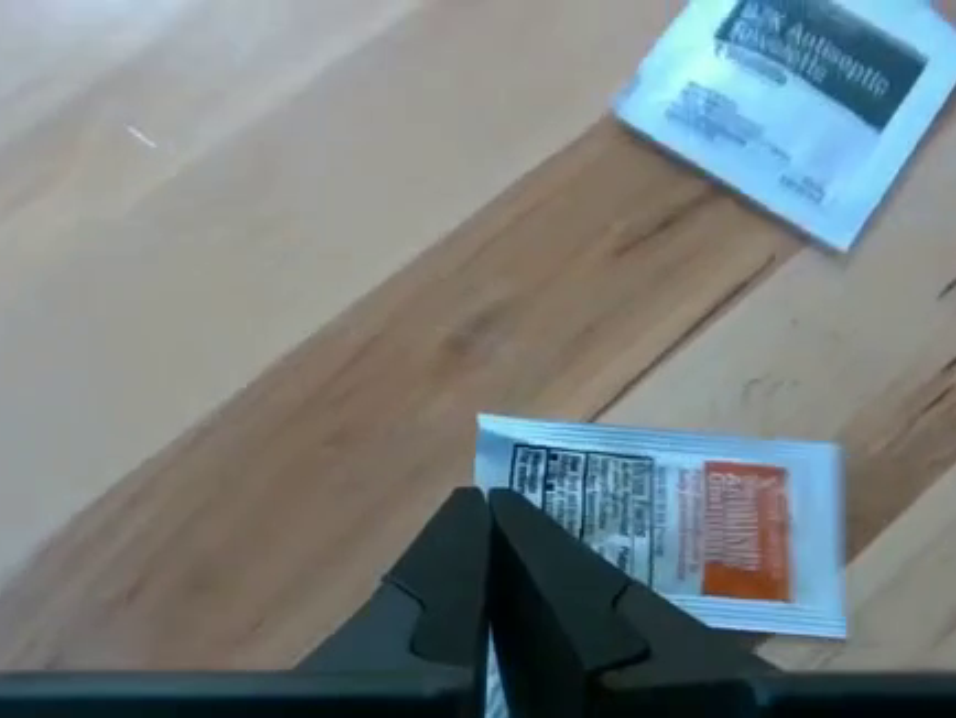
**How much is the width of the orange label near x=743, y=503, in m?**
Around 0.015 meters across.

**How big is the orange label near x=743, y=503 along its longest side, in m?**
It measures roughly 0.023 meters.

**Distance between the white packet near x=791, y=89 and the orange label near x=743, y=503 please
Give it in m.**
roughly 0.086 meters

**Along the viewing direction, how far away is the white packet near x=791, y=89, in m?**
It's roughly 0.145 meters from the lens.

